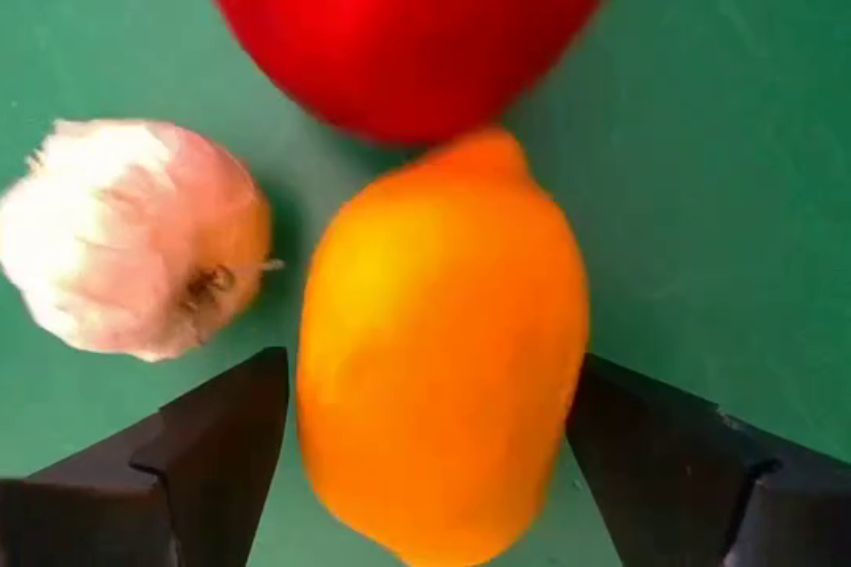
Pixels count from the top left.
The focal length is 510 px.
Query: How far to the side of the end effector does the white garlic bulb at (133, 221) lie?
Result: 51 mm to the left
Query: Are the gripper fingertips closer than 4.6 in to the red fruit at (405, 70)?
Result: yes
